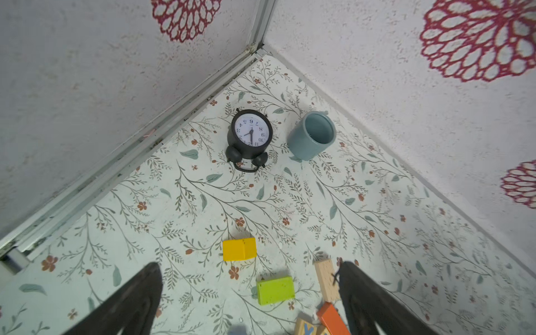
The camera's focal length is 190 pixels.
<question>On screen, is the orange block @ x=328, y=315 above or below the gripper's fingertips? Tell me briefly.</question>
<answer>In the picture, the orange block @ x=328, y=315 is below the gripper's fingertips.</answer>
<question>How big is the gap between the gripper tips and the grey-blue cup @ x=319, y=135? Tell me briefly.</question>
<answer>Estimated at 36.2cm.</answer>
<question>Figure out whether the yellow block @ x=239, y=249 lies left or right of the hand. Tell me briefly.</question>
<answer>From what I can see, left.</answer>
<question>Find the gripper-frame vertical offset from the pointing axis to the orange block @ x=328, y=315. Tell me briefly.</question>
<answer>Go 26.0cm down.</answer>
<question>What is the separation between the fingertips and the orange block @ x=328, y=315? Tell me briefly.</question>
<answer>Approximately 31.1cm.</answer>
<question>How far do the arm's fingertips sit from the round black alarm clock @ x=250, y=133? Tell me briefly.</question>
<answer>I'd put it at 30.4cm.</answer>
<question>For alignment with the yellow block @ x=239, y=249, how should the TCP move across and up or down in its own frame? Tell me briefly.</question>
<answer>Shift 1.9cm to the left and 15.9cm down.</answer>
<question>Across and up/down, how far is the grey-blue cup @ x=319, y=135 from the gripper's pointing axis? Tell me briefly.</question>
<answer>It's 14.9cm to the right and 4.0cm down.</answer>
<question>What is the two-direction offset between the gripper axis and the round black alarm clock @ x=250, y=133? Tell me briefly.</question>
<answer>It's 0.1cm to the left and 2.7cm down.</answer>
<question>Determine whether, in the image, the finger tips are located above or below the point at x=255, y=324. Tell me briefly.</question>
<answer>The finger tips appear above the point at x=255, y=324 in the image.</answer>
